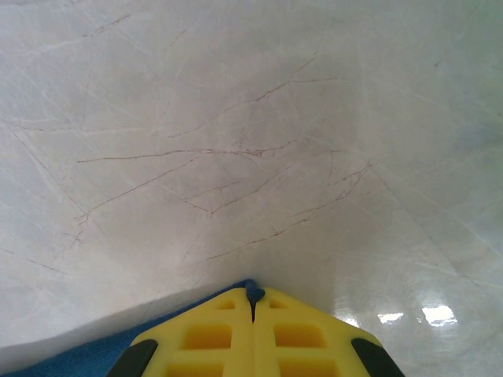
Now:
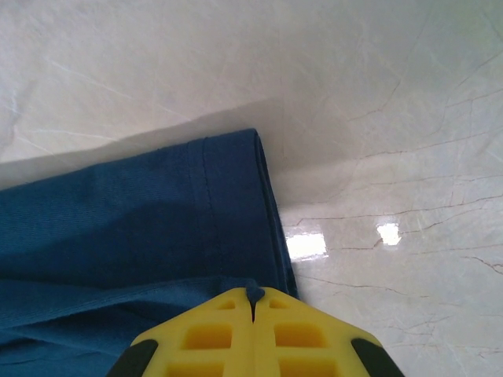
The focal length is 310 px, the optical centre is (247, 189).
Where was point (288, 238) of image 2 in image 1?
out of view
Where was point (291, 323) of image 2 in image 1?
on the gripper
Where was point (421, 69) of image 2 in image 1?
out of view
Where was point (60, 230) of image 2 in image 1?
out of view
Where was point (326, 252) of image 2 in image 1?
out of view
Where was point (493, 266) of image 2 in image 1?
out of view
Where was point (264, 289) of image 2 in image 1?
on the gripper
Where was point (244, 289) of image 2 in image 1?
on the gripper
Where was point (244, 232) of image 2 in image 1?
out of view
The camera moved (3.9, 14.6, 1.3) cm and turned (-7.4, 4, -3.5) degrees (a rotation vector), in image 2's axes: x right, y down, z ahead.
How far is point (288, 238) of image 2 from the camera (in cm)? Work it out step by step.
Same point in image 1: out of view, so can't triangulate
Depth ≈ 13.7 cm
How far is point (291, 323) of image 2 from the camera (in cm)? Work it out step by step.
Same point in image 1: it moves with the camera, so can't triangulate
Depth ≈ 7.0 cm
